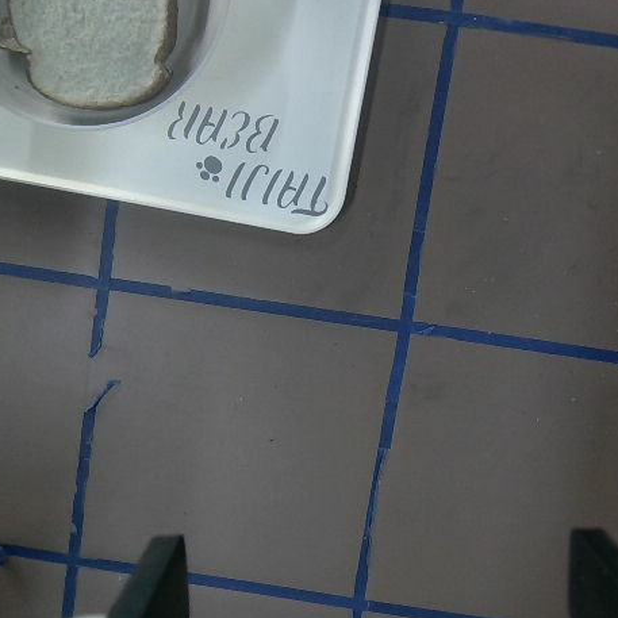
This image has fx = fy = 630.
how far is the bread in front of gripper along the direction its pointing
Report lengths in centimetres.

Roughly 26 cm.

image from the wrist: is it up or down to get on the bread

Up.

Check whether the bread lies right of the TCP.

No.

